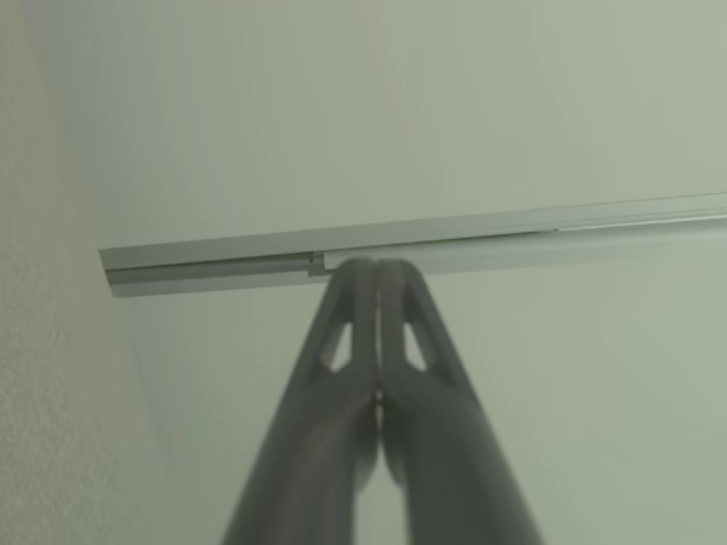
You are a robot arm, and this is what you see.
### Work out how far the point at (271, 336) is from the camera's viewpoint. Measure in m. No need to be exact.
0.83

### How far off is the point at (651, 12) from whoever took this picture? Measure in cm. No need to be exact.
60

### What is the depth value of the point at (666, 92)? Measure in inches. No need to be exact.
25

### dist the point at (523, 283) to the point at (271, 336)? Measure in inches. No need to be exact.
11

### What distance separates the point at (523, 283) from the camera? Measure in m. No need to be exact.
0.79

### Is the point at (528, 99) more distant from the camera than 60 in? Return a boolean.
False

